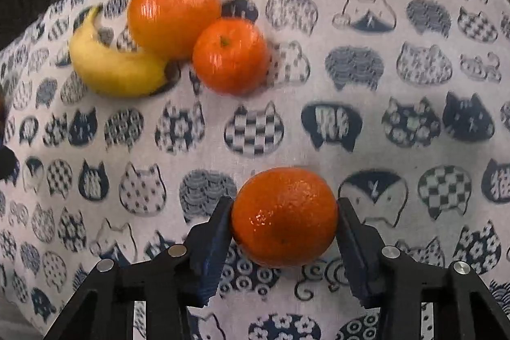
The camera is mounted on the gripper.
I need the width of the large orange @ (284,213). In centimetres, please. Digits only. 4.3
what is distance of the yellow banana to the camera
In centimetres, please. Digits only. 15.0
